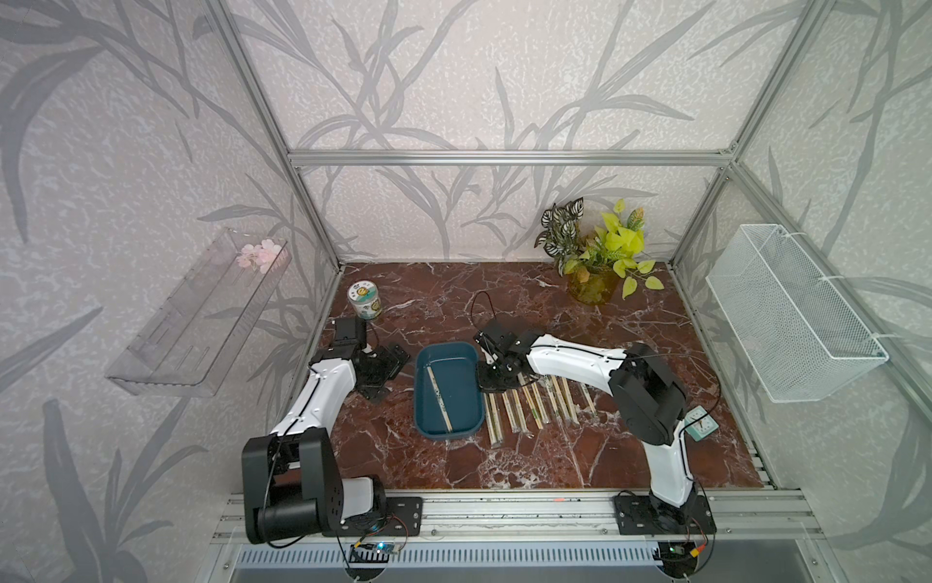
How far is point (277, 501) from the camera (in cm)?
42.3
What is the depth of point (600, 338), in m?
1.041
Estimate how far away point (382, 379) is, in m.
0.773
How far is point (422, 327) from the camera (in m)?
1.058
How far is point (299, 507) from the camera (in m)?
0.421
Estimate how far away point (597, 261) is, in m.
0.985
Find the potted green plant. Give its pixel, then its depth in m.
(591, 265), 0.988 m
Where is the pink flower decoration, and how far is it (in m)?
(263, 254), 0.773 m
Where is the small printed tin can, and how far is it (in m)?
(363, 295), 1.035 m
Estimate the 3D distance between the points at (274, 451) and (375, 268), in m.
0.834
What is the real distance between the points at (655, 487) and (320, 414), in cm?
58.3
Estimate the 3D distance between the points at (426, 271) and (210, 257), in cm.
59.5
